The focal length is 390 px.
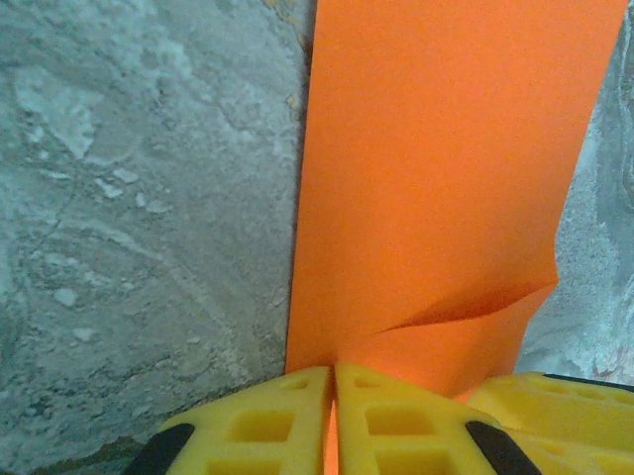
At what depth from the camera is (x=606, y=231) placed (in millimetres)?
150

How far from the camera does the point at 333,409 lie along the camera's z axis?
90mm

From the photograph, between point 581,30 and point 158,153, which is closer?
point 158,153

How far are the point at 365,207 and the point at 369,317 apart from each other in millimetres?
28

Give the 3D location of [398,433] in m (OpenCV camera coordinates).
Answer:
(0.014, 0.036, 0.070)

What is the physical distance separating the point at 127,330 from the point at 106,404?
0.046 ft

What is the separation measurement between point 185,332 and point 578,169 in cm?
12.4

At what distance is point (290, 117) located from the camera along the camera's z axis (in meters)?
0.07

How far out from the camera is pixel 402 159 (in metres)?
0.08

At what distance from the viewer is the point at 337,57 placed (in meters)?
0.07

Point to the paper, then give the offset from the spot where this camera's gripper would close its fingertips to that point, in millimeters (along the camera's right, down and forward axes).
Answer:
(446, 168), offset (27, -51, -4)

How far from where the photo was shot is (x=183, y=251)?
0.06m

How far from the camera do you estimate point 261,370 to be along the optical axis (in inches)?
3.17

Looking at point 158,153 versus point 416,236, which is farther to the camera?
point 416,236

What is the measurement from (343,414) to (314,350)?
0.02 m

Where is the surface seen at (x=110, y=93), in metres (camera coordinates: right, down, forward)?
(-0.028, -0.019, 0.051)

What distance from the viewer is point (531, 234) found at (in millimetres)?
118

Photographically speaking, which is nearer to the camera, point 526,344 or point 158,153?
point 158,153
